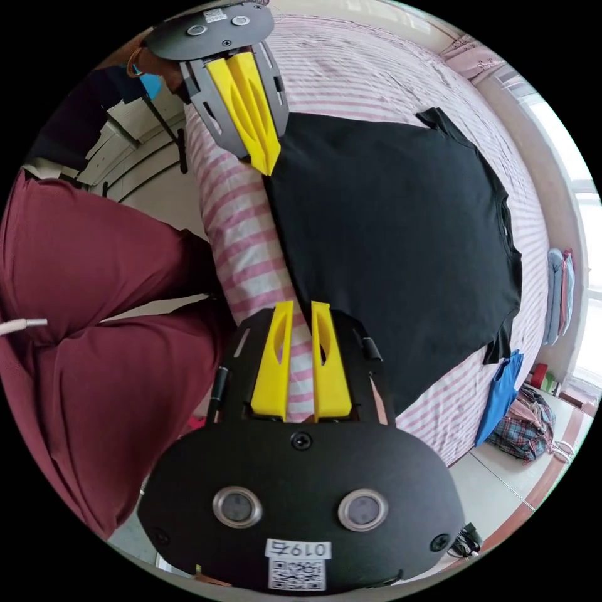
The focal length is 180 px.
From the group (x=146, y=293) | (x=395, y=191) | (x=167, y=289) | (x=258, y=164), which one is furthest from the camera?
(x=167, y=289)

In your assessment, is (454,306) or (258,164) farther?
(454,306)

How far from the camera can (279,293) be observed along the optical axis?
20.8 centimetres

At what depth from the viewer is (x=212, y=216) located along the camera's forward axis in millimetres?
215

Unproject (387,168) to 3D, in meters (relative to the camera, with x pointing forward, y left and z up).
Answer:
(0.210, -0.135, 0.219)

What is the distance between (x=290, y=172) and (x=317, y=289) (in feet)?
0.533

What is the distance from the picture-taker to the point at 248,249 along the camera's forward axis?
202mm

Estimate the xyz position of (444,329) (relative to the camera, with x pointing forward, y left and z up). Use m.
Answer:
(0.257, -0.256, -0.044)

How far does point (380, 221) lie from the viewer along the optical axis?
0.218 metres

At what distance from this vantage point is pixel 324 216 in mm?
207

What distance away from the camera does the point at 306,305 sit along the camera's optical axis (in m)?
0.214

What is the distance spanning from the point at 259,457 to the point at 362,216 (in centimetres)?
25.9

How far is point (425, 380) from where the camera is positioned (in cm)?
26.1

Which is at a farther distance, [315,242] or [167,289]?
[167,289]

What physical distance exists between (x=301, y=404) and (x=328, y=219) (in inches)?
10.02

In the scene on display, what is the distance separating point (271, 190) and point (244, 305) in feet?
0.500

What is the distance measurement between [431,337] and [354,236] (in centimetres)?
21.7

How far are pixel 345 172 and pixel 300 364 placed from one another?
0.274m

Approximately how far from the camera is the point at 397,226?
22.3cm

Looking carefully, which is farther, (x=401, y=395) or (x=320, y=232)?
(x=401, y=395)

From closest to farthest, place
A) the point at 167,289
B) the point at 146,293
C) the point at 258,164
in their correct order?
the point at 258,164 → the point at 146,293 → the point at 167,289

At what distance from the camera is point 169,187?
0.652 meters

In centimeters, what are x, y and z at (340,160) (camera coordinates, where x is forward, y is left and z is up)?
(20.1, -5.4, 21.0)
